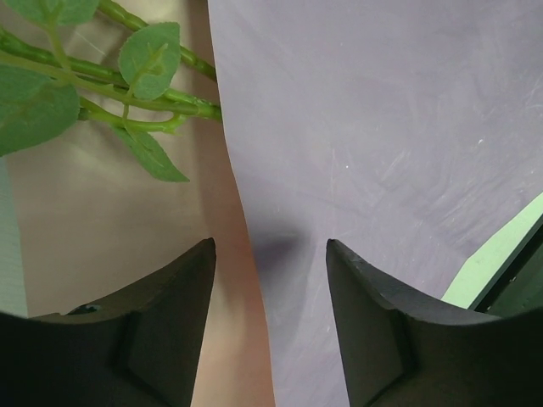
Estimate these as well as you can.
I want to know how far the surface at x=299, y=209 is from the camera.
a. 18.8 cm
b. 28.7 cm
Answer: a. 18.8 cm
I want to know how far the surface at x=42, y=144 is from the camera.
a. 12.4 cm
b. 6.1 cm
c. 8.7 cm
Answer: a. 12.4 cm
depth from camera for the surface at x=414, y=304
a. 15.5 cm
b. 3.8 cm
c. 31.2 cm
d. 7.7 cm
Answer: d. 7.7 cm
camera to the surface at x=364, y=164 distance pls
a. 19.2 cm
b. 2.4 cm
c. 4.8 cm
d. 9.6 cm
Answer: a. 19.2 cm
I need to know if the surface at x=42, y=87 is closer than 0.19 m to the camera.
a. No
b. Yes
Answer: b. Yes
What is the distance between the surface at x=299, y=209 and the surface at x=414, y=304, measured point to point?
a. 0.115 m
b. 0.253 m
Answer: a. 0.115 m
